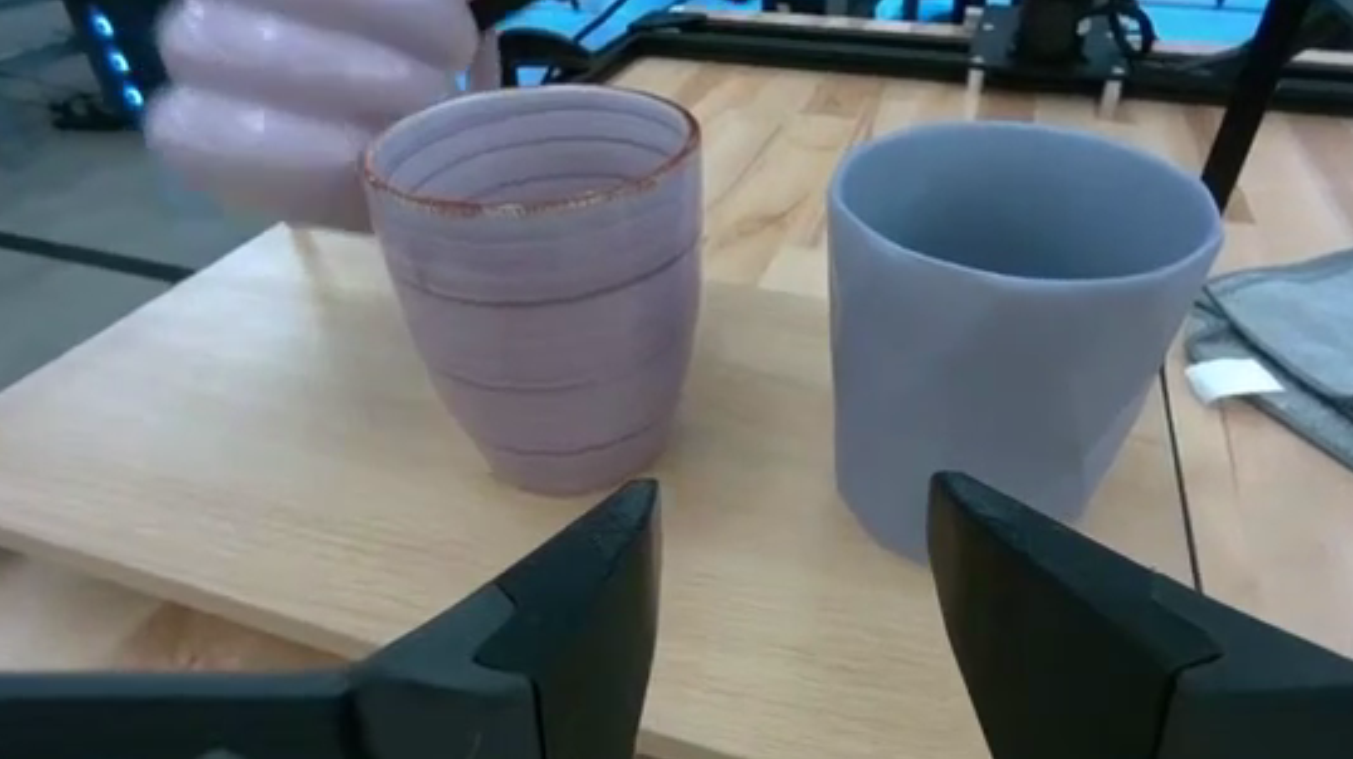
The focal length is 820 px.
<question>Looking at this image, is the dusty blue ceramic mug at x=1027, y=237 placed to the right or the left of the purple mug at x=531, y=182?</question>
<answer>Right</answer>
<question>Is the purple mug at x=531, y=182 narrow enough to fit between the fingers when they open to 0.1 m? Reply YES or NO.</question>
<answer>YES</answer>
